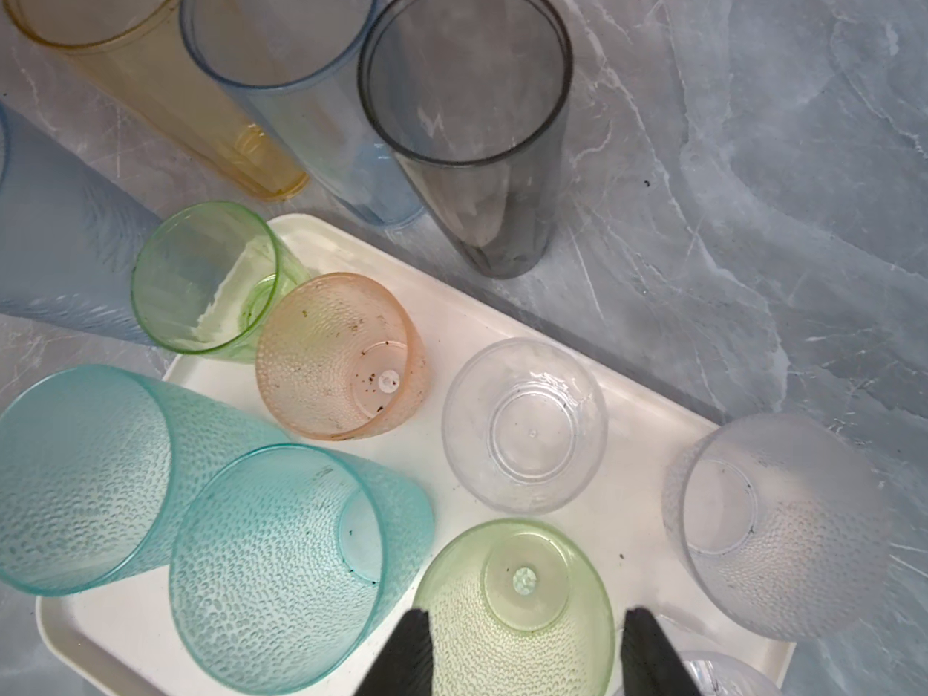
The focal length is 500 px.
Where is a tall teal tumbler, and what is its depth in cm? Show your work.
Position in the image: (99, 454)
Edge pixels: (25, 391), (174, 537)
Size in the image = sqrt((174 - 25)^2 + (537 - 391)^2) = 209 px
Real size ≈ 8.3 cm
Distance = focal length * real size / size in the image = 500 * 8.3 / 209 = 19.9 cm
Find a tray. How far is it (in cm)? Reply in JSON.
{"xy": [109, 631], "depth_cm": 28.4}
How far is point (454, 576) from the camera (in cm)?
18.9
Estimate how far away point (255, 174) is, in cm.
30.6
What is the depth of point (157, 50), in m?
0.213
